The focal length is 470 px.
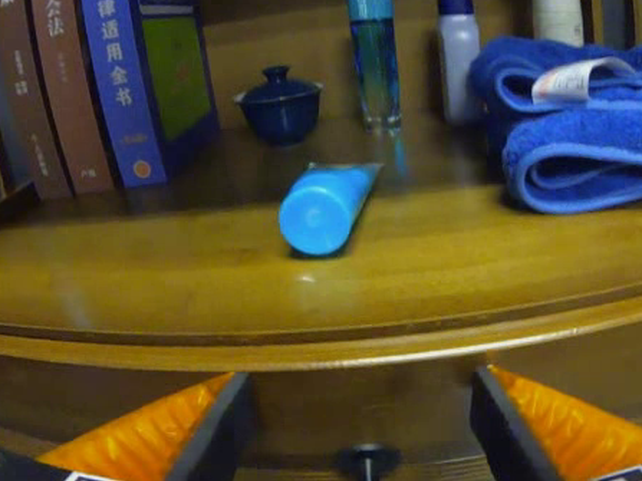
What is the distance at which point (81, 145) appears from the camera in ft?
1.065

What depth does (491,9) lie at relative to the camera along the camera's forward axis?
37.9 centimetres

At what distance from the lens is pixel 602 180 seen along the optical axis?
0.638ft

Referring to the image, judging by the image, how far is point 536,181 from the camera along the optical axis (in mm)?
199

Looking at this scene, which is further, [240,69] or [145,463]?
[240,69]

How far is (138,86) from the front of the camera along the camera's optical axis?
1.002ft

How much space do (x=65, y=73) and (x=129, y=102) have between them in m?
0.061

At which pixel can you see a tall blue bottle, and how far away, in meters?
[372,52], 0.348 meters

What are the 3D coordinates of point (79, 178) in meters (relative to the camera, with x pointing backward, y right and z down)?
(-0.340, -0.194, -0.052)

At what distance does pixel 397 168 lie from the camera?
0.294 metres

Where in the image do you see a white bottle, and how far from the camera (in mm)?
(457, 52), 327 mm

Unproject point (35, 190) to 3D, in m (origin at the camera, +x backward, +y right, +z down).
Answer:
(-0.348, -0.246, -0.042)

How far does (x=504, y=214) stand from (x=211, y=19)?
0.370 meters

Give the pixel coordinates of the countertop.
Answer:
(150, 277)

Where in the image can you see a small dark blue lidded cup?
[282,102]

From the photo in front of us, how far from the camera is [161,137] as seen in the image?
0.336 meters

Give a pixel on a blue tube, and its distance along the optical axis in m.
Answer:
(326, 207), 0.195 m

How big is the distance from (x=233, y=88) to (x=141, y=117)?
0.521 feet

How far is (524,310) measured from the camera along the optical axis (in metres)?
0.145

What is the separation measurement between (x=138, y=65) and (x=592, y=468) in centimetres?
35.2

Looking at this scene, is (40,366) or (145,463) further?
(40,366)

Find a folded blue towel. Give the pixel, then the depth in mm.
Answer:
(629,122), 173 mm

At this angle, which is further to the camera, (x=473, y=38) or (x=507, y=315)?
(x=473, y=38)
